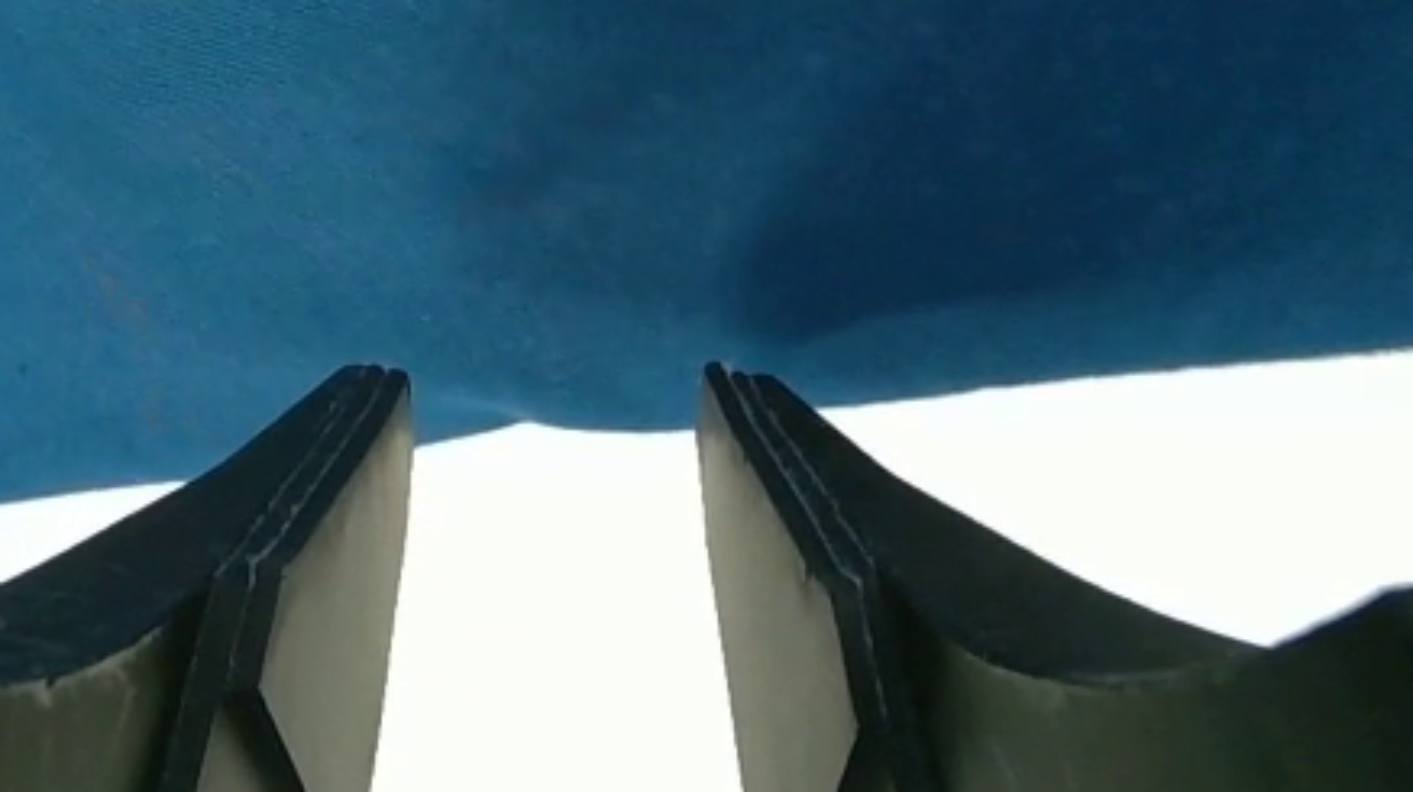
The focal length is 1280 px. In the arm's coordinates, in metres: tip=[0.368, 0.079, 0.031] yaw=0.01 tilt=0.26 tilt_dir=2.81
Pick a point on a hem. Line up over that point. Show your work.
Hem: at (564, 318)
Spot straight below the gripper: (575, 244)
Offset right in the image ≈ -0.001 m
Offset up in the image ≈ -0.015 m
Image right, in the arm's axes = (cos(yaw), sin(yaw)) = (cos(0.01), sin(0.01)) = (1.000, 0.010)
Image up, in the arm's axes = (-sin(yaw), cos(yaw)) = (-0.010, 1.000)
Move = offset right × image right + offset up × image up = -0.001 × (1.000, 0.010) + (-0.015) × (-0.010, 1.000) = (-0.001, -0.015) m
Goal = tip + move = (0.368, 0.079) + (-0.001, -0.015) = (0.367, 0.064) m
Length of the move = √((-0.001)² + (-0.015)²) = 0.015 m
Lined up before moving (within 0.02 m)? 0.015 < 0.02, so yes
